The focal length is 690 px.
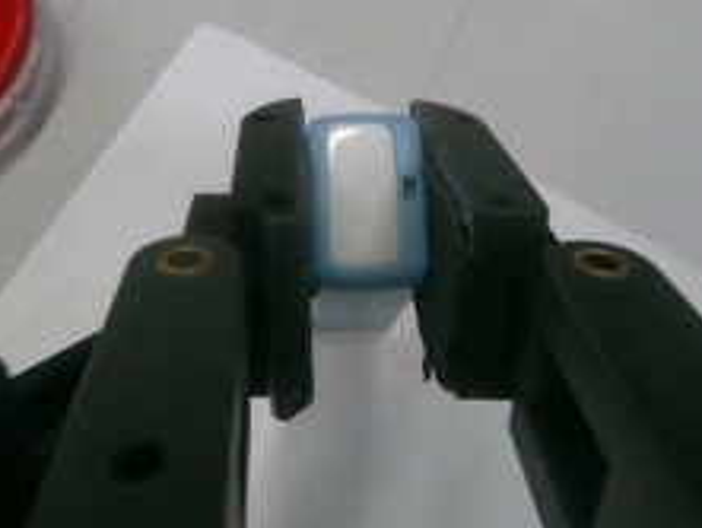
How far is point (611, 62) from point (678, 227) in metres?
0.049

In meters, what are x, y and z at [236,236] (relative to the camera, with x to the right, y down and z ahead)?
(-0.015, -0.003, 0.086)

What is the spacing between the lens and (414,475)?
146 millimetres

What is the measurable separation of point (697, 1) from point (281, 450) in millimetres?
172

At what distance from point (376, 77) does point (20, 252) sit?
0.097m

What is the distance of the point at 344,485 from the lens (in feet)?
0.471

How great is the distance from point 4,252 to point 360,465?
91 mm

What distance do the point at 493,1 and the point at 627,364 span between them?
0.495 ft

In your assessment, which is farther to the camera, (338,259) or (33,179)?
(33,179)

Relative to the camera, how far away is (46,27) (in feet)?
0.520

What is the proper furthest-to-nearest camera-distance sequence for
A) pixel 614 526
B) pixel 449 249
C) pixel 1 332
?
pixel 1 332
pixel 449 249
pixel 614 526

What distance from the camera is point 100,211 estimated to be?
0.155 metres

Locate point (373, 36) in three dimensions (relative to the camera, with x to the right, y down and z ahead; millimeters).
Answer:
(6, -61, 181)

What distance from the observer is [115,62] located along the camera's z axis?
16.9 cm

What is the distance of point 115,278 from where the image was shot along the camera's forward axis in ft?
0.494

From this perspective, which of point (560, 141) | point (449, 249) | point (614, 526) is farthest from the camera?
point (560, 141)

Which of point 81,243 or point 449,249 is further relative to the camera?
point 81,243

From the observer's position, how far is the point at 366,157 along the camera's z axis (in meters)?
0.101

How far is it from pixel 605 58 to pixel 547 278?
0.437 ft

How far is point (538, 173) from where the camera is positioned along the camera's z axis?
17.4 cm

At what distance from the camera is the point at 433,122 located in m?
0.106

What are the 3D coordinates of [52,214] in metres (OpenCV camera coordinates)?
(-0.069, -0.011, 0.153)
